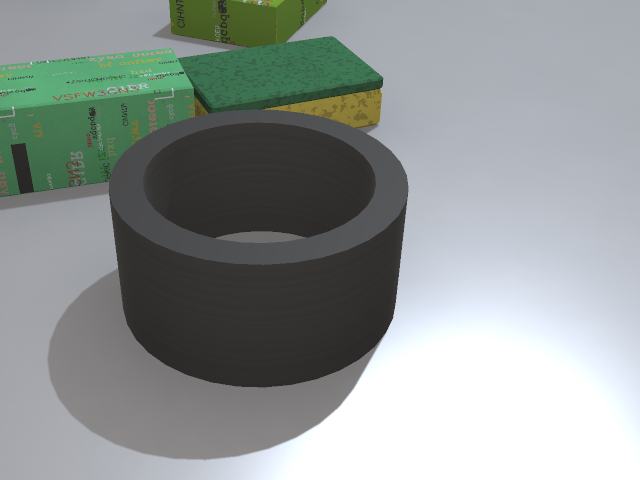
- How wide do my fingers need to spread to hold the roll of tape in m? Roughly is fine. Tell me briefly.
- Around 0.09 metres, I'd say.
- In this picture, how far from the camera is the sponge seen at (288, 81) in m? Roughly is fine. Answer in a sentence.
- It's roughly 0.40 metres from the lens.
